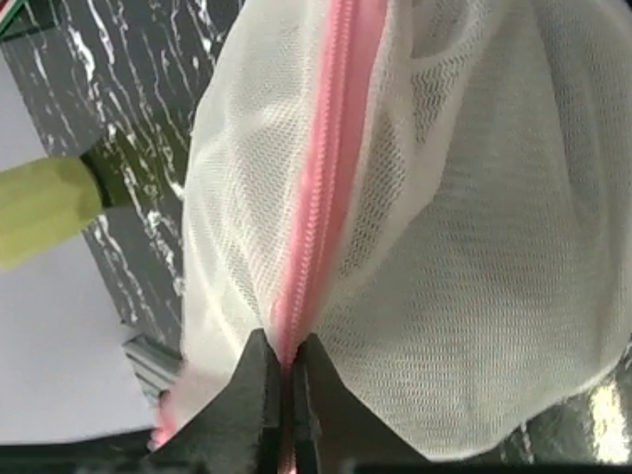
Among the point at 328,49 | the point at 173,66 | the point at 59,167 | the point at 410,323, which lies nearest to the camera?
the point at 328,49

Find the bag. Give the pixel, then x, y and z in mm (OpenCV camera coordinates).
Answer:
[476,185], at (36, -12, 150)

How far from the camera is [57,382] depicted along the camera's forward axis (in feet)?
2.561

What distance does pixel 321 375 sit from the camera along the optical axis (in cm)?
11.2

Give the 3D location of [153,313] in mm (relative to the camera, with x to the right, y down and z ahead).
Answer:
(-166, 78, 665)

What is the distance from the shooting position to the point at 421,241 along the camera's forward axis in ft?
0.484

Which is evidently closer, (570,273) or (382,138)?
(382,138)

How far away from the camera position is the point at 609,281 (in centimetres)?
17.6

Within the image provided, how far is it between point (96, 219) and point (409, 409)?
0.585 meters

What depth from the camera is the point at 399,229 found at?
0.136 m

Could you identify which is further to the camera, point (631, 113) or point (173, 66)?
point (173, 66)

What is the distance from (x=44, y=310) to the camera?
763mm

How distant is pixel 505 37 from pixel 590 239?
0.184 ft

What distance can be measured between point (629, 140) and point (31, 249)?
1.750ft

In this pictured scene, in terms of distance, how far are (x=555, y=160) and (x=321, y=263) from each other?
6.9cm

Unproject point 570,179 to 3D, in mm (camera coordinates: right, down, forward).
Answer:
(64, -15, 168)

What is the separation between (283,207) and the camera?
133 millimetres

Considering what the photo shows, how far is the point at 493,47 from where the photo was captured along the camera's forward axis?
14.7 cm
